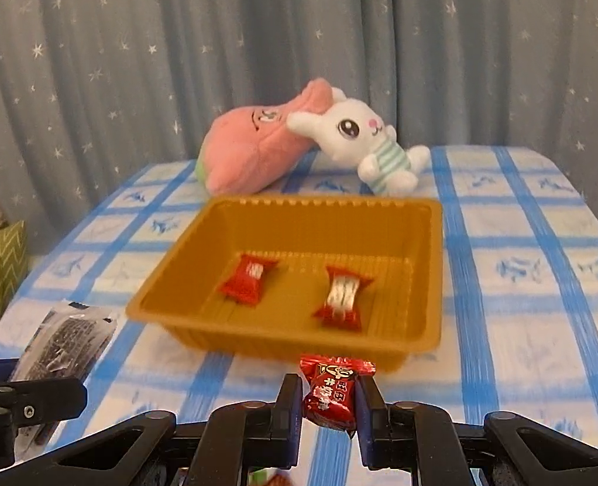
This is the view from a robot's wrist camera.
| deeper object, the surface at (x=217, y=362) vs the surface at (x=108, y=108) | The surface at (x=108, y=108) |
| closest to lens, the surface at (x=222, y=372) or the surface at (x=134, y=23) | The surface at (x=222, y=372) |
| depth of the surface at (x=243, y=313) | 45.1 centimetres |
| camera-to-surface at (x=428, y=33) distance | 69.9 centimetres |
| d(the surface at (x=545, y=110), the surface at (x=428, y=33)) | 28.4 centimetres |
